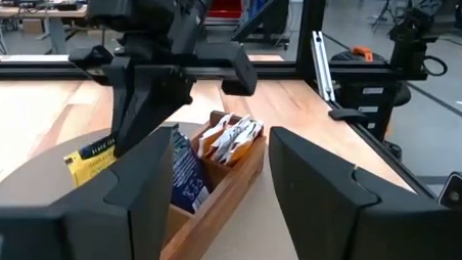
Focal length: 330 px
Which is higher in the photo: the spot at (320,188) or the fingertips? The fingertips
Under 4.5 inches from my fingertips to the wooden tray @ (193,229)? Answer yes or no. No
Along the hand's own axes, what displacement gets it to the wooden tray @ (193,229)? 0.4 inches to the left, 5.6 inches down and 4.4 inches forward
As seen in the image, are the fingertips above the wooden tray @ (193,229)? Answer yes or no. Yes
